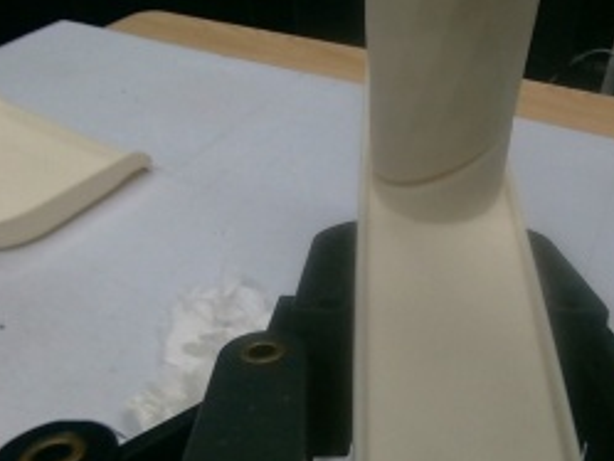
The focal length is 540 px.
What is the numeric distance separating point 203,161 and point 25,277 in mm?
117

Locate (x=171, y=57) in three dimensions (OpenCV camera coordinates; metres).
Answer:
(-0.109, -0.142, 0.469)

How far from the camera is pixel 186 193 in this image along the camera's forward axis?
32.3 cm

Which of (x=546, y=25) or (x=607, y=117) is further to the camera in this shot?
(x=546, y=25)

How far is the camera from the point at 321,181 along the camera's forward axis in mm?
318

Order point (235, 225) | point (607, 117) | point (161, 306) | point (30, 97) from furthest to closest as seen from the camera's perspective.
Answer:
point (30, 97) → point (607, 117) → point (235, 225) → point (161, 306)

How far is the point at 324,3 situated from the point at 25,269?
4.481 feet

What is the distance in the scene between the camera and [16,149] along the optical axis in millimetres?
378

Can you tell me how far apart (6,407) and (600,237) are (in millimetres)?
276

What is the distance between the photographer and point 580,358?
0.239 feet

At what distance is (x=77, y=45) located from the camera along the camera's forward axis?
0.50m

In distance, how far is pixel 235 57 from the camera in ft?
1.61

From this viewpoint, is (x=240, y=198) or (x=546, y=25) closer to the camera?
(x=240, y=198)

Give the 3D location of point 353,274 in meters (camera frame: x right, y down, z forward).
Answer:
(0.008, 0.007, 0.089)

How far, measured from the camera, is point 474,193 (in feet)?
0.29

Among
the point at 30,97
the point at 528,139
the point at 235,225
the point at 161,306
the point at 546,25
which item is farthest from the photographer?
the point at 546,25

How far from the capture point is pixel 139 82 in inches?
17.28

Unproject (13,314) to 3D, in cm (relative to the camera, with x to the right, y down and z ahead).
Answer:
(-13.3, 3.9, 26.5)

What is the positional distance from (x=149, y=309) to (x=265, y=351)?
0.637 feet

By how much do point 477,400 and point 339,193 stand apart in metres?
0.24

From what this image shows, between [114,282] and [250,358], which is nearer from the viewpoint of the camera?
[250,358]

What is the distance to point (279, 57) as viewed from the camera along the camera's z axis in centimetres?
48.6
